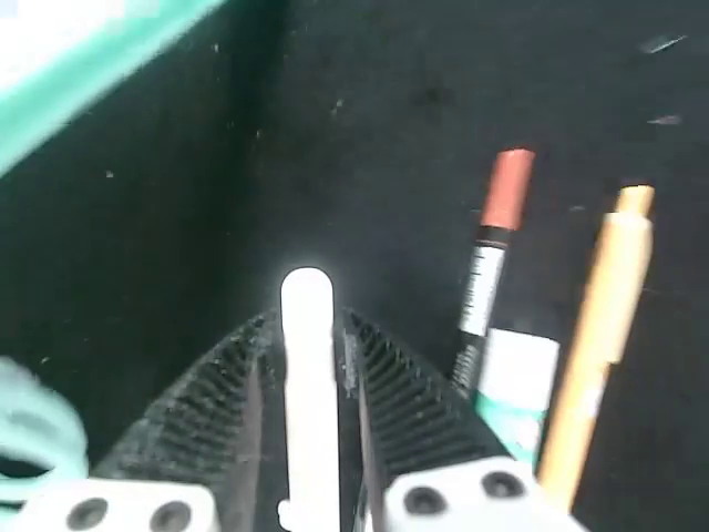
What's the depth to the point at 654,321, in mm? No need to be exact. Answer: 175 mm
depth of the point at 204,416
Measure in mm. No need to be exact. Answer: 95 mm
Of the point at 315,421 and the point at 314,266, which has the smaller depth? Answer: the point at 315,421
